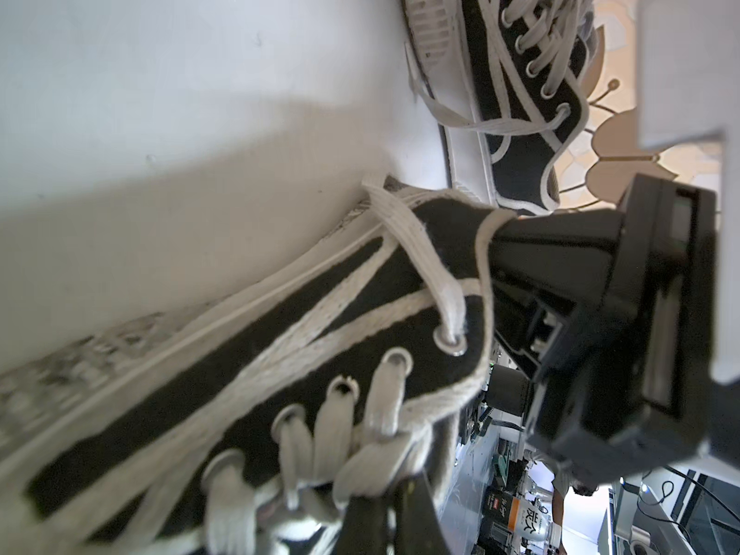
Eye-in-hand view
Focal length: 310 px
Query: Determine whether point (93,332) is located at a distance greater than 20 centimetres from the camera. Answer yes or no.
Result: No
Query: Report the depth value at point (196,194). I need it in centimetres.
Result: 9.2
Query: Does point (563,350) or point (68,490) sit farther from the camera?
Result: point (563,350)
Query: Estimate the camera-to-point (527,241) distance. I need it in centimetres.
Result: 13.3
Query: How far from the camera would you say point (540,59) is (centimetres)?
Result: 16.6
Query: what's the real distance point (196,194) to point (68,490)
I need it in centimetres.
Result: 6.7
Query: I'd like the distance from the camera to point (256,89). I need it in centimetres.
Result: 10.0
